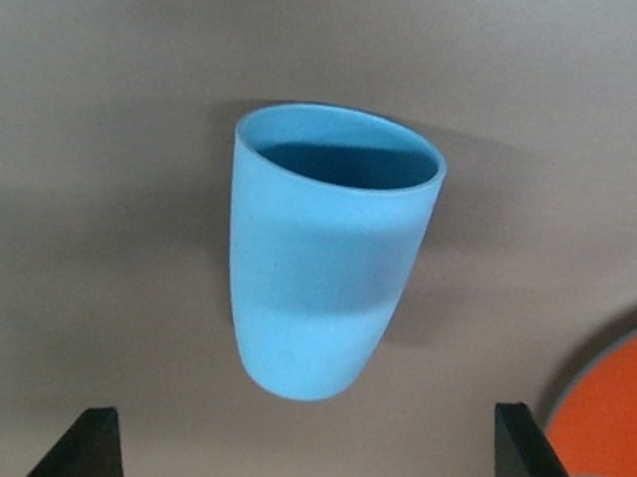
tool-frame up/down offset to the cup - up: 1.6 inches
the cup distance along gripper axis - 2.1 inches
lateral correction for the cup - right: 0.3 inches
